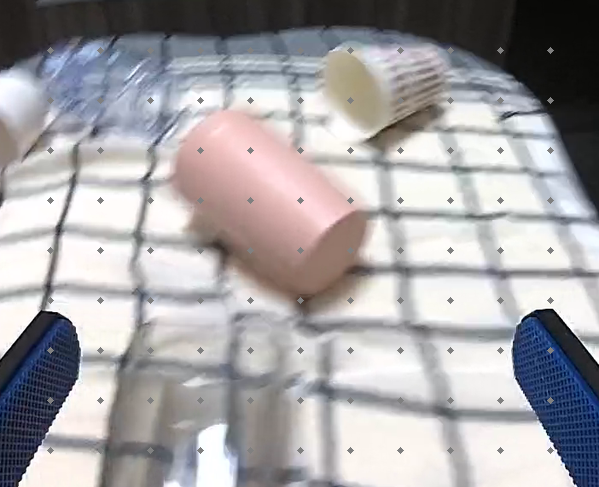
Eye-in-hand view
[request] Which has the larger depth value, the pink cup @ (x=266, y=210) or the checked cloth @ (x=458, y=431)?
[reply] the pink cup
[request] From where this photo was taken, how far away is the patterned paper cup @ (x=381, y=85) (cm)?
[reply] 36.2 cm
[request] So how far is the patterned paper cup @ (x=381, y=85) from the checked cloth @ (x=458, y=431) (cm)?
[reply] 24.1 cm
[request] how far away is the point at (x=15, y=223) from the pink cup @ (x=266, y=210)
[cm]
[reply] 19.5 cm
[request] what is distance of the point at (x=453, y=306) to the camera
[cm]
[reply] 29.1 cm
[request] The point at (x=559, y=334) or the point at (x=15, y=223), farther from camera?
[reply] the point at (x=15, y=223)
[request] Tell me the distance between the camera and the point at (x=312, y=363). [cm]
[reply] 26.4 cm
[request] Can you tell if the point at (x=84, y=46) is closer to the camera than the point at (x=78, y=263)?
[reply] no
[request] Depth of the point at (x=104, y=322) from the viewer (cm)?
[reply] 28.2 cm
